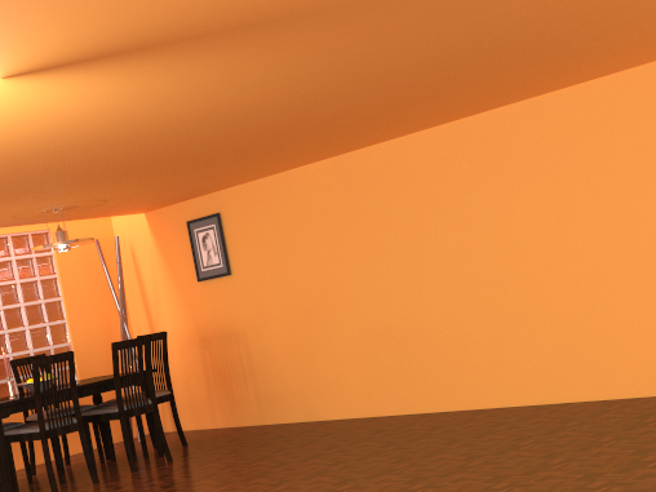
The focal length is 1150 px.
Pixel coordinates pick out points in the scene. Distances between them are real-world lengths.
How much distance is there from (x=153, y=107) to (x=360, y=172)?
295cm

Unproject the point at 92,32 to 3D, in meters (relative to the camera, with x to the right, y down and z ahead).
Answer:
(-0.66, -0.60, 3.23)

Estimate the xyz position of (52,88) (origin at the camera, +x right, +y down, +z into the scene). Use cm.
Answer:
(-92, -53, 383)

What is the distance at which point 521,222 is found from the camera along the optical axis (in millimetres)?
6604

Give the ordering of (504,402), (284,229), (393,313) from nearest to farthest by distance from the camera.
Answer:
(504,402) → (393,313) → (284,229)

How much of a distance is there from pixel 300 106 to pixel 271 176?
268 centimetres

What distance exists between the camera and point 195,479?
20.0 feet

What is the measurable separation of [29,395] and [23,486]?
27.2 inches

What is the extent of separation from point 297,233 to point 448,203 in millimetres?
1263

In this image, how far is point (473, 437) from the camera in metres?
5.86

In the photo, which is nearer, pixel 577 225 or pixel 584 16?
pixel 584 16

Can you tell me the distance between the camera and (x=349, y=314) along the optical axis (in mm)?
7528

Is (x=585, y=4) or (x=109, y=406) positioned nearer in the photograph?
(x=585, y=4)

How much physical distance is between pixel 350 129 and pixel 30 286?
331cm

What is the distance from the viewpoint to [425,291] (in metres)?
7.10

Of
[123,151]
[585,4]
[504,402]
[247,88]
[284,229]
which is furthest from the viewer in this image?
[284,229]

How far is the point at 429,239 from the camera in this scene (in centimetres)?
704

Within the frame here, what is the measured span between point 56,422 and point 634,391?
326 centimetres

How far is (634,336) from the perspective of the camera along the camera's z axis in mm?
6203

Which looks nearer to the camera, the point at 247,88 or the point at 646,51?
the point at 247,88

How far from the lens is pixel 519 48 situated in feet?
15.9

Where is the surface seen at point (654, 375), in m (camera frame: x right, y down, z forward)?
(1.73, 0.69, 6.15)

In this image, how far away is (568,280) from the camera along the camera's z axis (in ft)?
21.1
